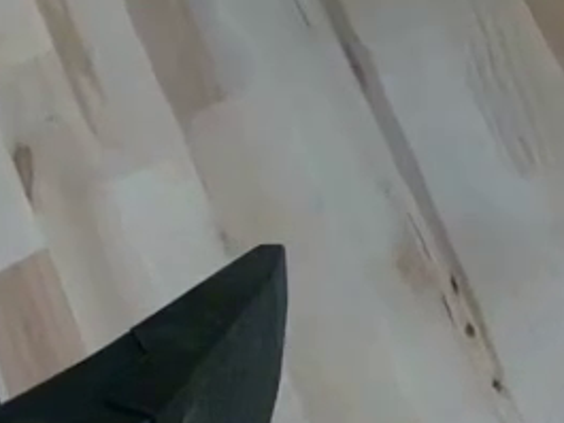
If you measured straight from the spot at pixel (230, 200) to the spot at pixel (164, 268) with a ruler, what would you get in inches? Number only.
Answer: 1.8
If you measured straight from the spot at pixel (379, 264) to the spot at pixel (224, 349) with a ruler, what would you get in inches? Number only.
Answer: 9.9
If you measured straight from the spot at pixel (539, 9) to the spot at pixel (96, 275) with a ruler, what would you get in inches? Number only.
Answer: 9.9
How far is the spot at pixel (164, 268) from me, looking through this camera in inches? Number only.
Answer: 13.8
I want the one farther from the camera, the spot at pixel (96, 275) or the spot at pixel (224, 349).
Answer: spot at pixel (96, 275)
